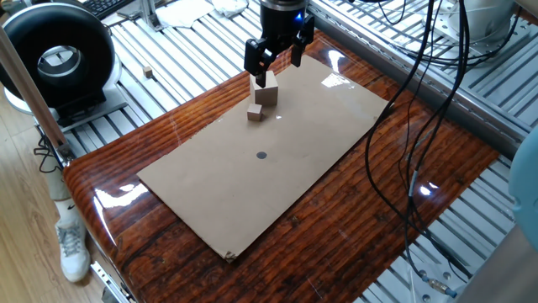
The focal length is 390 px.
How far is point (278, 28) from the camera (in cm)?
62.5
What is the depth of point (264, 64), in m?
0.678
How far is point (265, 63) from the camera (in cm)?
67.8
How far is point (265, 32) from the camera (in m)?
0.646
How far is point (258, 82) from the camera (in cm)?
71.0
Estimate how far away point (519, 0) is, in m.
0.366
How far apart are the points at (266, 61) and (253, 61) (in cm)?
3.1
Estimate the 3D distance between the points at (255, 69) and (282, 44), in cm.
6.3
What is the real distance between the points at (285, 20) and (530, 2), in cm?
34.3
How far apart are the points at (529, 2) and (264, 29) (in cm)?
38.3
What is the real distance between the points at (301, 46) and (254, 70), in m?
0.113
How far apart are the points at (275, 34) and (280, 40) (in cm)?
1.5
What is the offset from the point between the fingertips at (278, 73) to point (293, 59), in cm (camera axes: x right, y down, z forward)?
3.0, -3.0, 1.1
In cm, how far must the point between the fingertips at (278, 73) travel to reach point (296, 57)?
4.6
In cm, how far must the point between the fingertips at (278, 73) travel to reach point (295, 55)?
4.7
